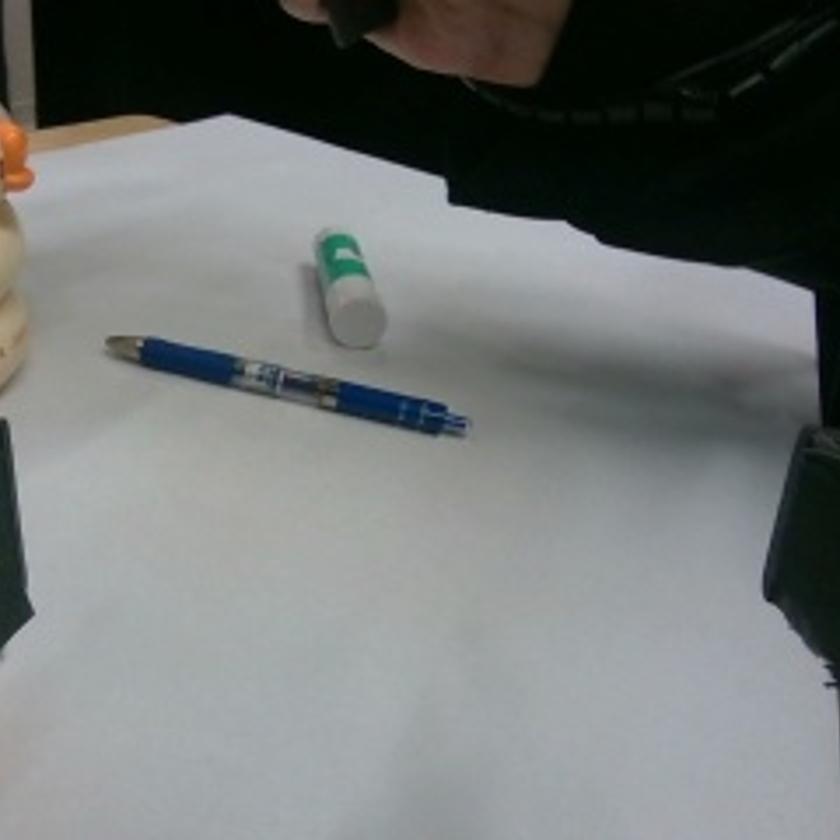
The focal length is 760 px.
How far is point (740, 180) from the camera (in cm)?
26.4
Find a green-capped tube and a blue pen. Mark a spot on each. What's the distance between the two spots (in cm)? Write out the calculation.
Green-capped tube: pixel (344, 288), depth: about 34.8 cm
Blue pen: pixel (292, 383), depth: about 30.2 cm
Gap across the image: about 5.1 cm
Depth gap = 34.8 - 30.2 = 4.6 cm
Straight-line distance = sqrt(gap across the image^2 + depth gap^2) = sqrt(5.1^2 + 4.6^2) = 6.9 cm
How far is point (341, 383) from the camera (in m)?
0.30
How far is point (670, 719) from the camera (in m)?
0.20
